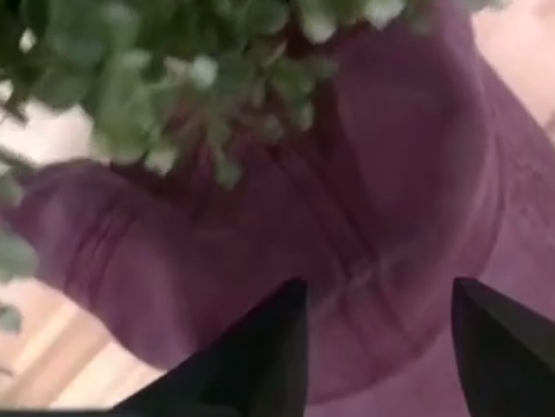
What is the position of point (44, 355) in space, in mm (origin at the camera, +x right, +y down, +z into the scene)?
(-93, 59, 229)

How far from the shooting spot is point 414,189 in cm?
14.1

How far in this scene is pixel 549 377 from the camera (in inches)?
2.46

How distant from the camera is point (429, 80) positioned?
13.6 cm

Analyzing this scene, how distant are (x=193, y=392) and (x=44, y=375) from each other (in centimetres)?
19.1

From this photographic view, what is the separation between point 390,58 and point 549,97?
79mm

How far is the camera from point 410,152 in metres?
0.140

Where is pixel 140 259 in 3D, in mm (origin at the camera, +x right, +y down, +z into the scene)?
(-38, 14, 159)

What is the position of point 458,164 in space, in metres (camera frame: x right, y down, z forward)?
(0.047, -0.011, 0.138)

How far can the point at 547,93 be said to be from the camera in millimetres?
181

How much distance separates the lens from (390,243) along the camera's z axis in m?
0.143

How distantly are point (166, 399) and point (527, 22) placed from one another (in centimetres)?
17.8

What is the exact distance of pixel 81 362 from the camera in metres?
0.225

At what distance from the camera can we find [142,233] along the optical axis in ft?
0.525

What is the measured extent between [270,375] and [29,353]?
0.193 meters

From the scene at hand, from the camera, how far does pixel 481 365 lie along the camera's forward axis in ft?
0.278
